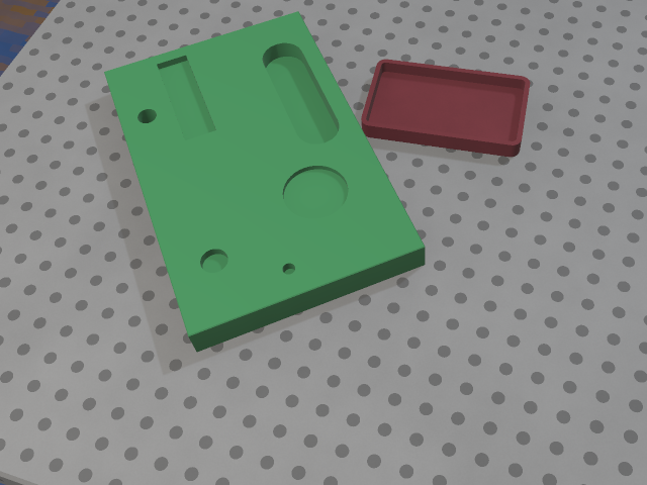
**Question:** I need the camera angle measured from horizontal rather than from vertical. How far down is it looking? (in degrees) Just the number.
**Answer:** 57

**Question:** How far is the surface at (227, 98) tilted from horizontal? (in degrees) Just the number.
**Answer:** 0

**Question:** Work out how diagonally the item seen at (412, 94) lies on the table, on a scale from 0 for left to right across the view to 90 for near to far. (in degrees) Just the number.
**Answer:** 14

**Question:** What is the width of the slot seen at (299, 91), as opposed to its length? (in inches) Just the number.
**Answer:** 1

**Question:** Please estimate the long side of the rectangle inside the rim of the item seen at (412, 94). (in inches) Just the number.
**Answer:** 4

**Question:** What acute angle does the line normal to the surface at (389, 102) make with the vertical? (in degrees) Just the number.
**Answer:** 0

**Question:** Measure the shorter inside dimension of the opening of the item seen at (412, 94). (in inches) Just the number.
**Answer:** 2

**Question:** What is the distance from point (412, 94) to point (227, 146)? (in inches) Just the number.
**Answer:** 5

